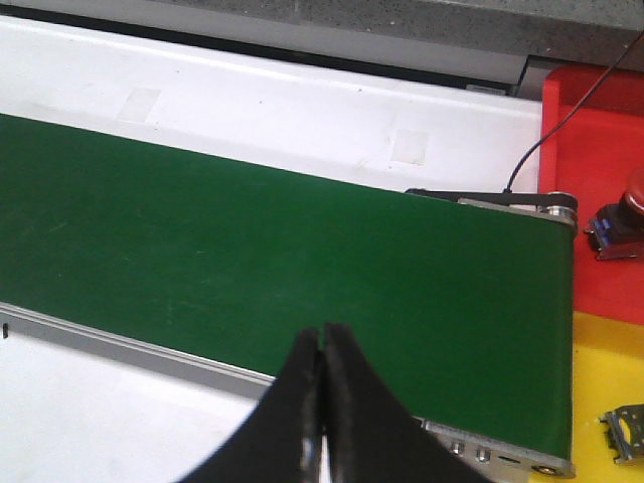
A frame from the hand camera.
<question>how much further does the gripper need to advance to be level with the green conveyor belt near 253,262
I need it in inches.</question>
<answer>Roughly 7.9 in ahead of the tips.</answer>
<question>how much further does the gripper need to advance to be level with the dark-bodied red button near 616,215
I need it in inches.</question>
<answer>Roughly 9.9 in ahead of the tips.</answer>
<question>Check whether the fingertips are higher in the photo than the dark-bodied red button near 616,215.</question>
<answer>No.</answer>
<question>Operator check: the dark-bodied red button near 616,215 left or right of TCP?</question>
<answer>It's right for the dark-bodied red button near 616,215.</answer>
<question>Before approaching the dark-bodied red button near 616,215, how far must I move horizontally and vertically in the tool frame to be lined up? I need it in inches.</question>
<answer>It's 8.4 in right and 1.9 in down.</answer>
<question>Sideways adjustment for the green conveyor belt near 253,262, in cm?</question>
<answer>4.8 cm left, approximately.</answer>
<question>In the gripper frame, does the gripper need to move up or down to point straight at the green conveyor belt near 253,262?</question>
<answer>It's down.</answer>
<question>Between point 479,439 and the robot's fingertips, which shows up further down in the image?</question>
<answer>Point 479,439 is further down in the image.</answer>
